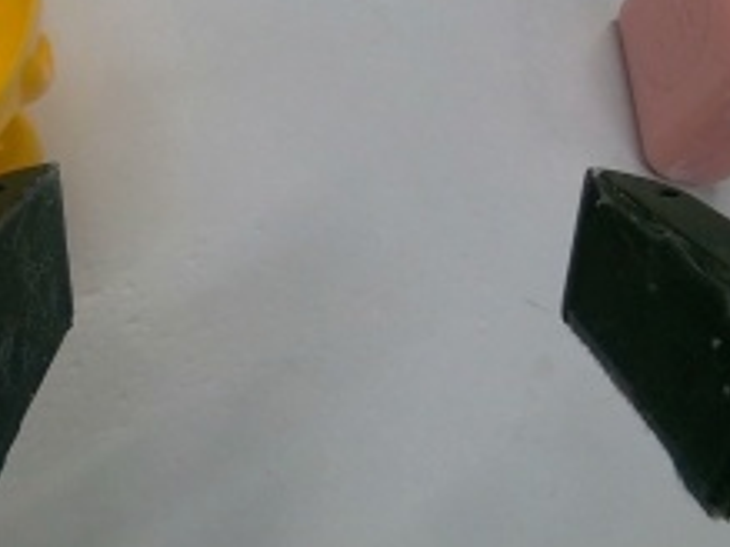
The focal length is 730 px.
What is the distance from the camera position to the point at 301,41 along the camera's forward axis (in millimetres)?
223

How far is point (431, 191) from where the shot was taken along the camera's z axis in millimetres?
211

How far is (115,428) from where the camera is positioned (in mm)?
156

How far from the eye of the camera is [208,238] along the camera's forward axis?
0.600ft

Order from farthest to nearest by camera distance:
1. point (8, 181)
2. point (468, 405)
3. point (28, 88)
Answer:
point (468, 405)
point (28, 88)
point (8, 181)

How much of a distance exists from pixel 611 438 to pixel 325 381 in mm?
74

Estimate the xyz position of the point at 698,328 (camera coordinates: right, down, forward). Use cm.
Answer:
(3.6, 0.6, 8.5)

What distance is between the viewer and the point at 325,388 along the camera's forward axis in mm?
175

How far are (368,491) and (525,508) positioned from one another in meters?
0.04

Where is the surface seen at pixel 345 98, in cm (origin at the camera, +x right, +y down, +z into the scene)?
(-0.6, -5.3, 21.8)

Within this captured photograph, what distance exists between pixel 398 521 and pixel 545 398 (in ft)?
0.17

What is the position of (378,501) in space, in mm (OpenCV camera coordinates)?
(2, 51, 167)

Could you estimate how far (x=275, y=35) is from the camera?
221 millimetres

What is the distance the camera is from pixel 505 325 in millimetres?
198

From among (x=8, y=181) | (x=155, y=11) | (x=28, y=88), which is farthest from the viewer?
(x=155, y=11)

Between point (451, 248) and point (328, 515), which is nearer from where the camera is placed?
point (328, 515)

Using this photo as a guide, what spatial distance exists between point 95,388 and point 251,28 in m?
0.12

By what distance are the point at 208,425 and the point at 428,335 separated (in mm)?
61

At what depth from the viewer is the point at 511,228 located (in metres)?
0.21

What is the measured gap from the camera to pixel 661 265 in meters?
0.09

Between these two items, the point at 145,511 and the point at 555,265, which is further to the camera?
the point at 555,265

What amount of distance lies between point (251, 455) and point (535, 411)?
0.239ft
